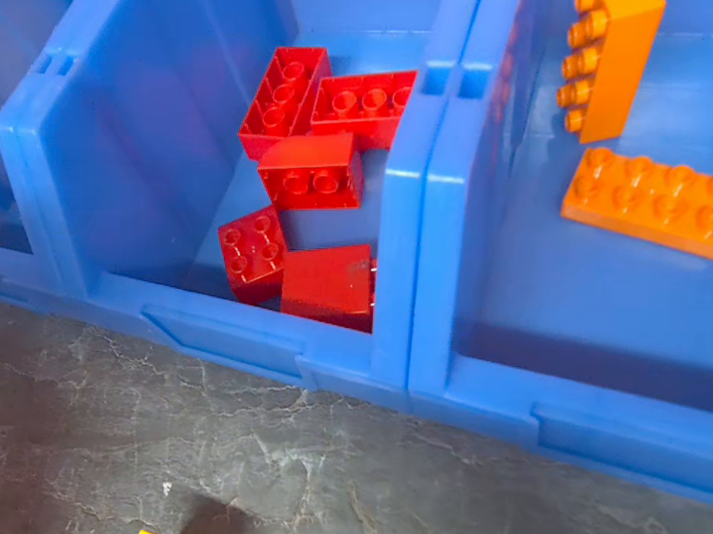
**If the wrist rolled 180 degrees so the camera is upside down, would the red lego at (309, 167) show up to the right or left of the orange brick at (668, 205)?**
Right

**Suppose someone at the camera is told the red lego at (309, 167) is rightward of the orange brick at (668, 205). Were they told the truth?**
No

